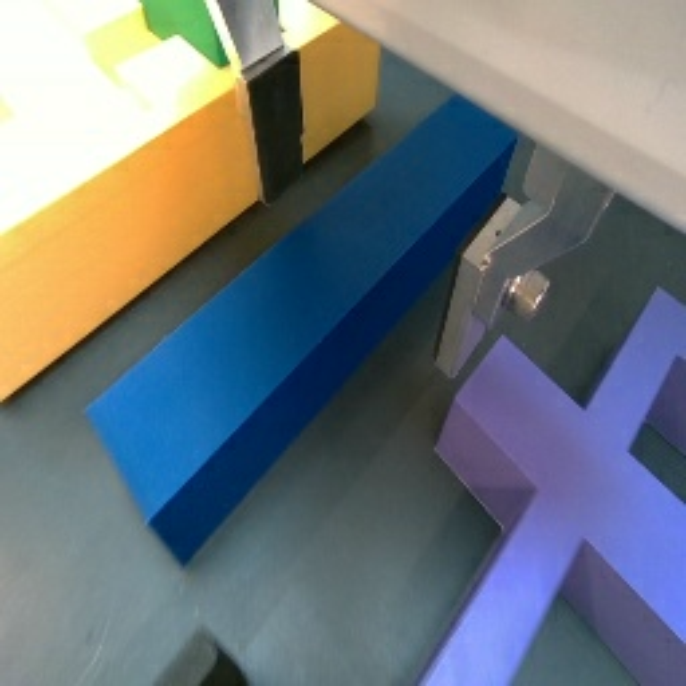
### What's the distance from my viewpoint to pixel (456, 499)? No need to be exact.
16 cm

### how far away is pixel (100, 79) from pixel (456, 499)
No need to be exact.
20 cm

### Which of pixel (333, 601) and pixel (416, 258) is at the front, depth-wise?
pixel (333, 601)

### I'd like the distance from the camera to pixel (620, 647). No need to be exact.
13 cm

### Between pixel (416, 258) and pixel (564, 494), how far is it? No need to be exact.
8 cm

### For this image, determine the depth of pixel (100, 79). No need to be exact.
18 cm

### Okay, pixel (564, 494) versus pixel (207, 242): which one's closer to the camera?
pixel (564, 494)

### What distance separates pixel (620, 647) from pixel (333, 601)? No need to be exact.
9 cm

